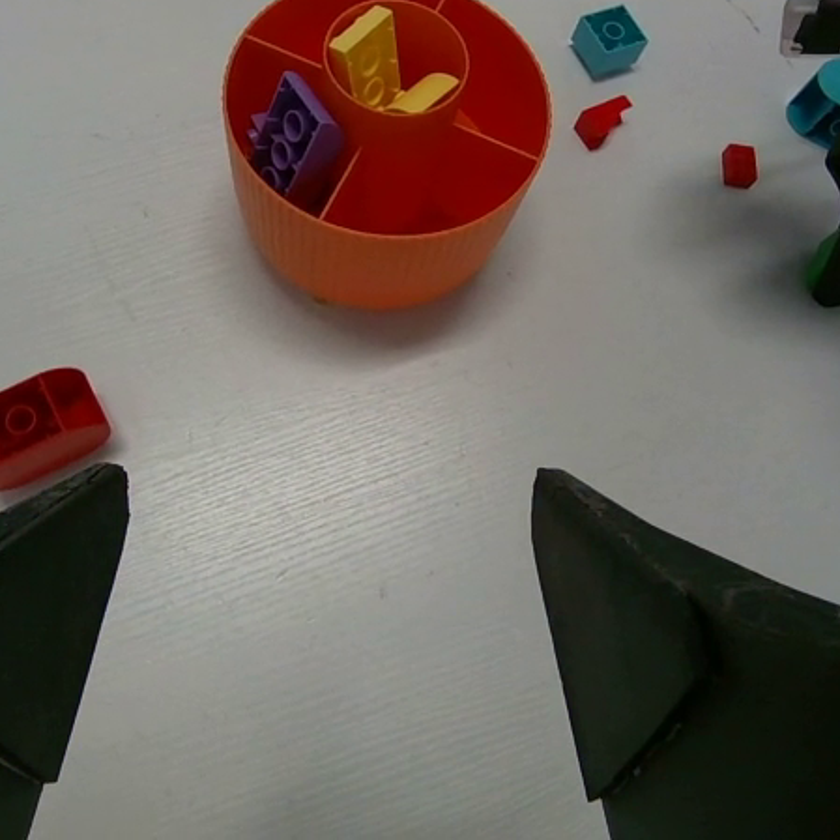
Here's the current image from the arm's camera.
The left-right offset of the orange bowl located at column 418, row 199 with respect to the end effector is 4 cm to the right.
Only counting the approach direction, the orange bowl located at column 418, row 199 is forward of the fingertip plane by 22 cm.
